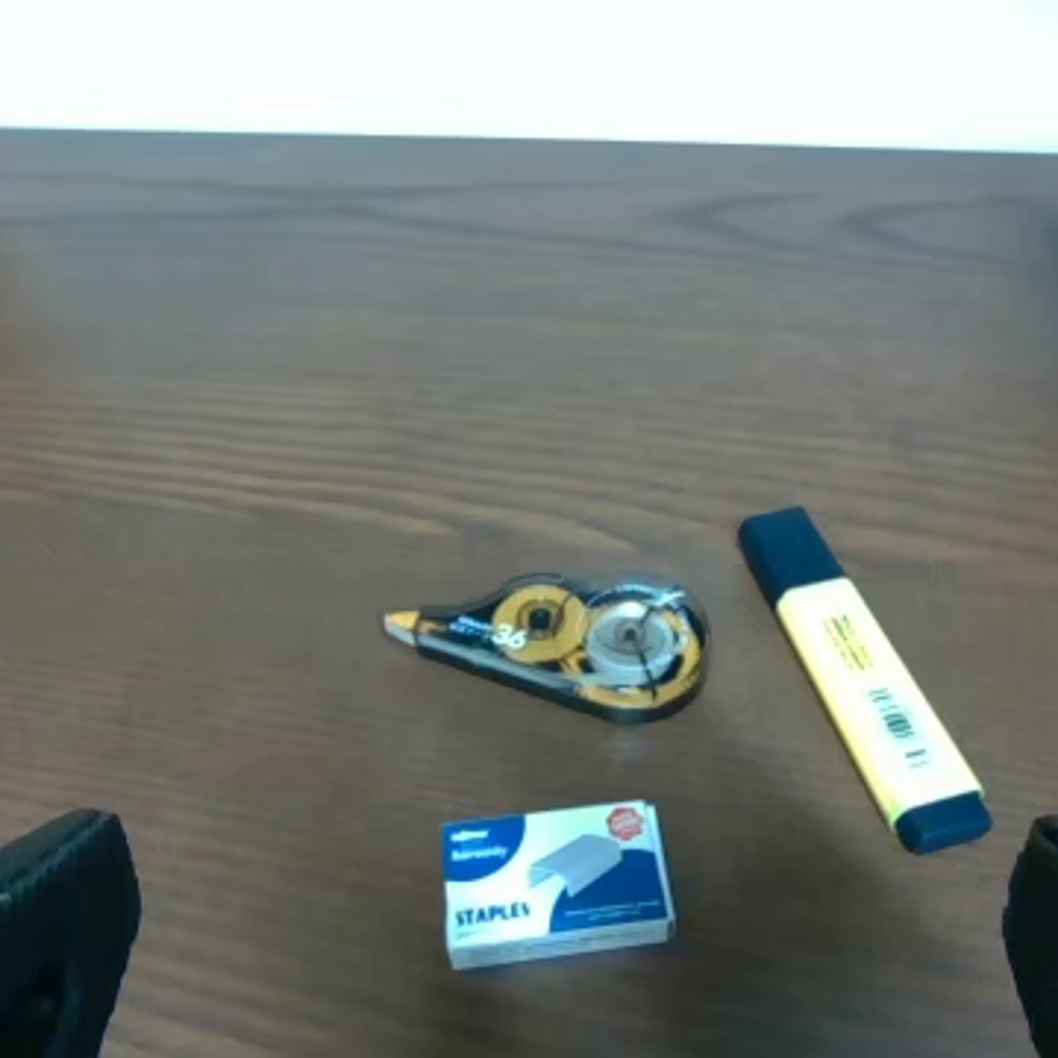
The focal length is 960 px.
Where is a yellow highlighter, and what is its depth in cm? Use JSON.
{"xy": [924, 789], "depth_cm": 23.9}
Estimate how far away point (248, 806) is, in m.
0.256
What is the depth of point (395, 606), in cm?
30.8
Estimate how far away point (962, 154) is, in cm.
54.9
